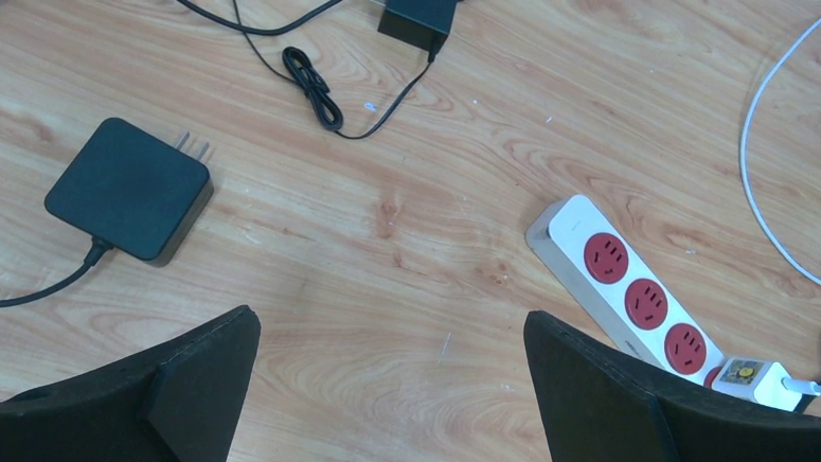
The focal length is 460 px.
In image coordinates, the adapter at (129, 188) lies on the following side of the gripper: left.
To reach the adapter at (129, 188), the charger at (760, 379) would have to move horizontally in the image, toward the left.
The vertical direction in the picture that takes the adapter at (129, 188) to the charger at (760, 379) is down.
